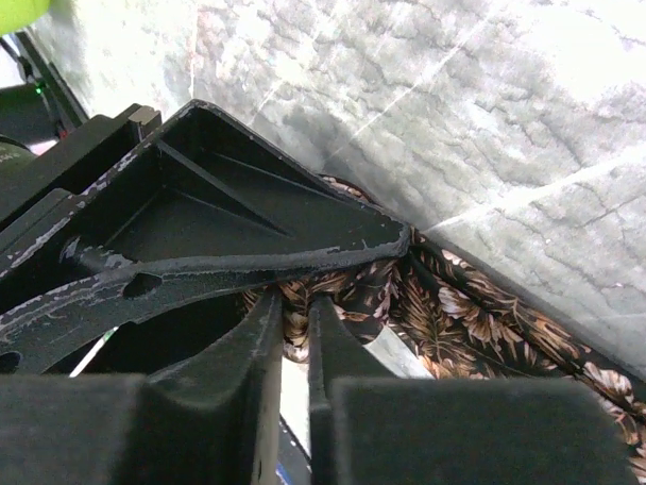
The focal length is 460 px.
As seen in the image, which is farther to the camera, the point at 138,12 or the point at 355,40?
the point at 138,12

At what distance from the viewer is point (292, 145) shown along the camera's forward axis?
0.612ft

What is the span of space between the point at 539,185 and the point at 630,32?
0.04 m

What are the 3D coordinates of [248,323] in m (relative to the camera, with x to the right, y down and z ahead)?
(-0.018, 0.019, 0.109)

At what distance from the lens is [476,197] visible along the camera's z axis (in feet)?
0.42

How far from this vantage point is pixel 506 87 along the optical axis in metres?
0.11

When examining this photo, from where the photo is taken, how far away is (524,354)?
0.413ft

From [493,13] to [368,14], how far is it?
1.57 inches

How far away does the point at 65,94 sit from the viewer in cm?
46.8

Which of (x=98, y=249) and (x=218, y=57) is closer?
(x=98, y=249)

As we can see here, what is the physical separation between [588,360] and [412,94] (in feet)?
0.27

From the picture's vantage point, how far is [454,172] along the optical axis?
13.0 centimetres

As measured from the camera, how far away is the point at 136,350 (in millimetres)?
150

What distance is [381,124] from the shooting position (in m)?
0.14

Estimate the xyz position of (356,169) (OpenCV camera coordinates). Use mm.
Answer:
(12, -25, 162)

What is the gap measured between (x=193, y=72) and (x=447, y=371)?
18.3cm

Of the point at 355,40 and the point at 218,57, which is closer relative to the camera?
the point at 355,40
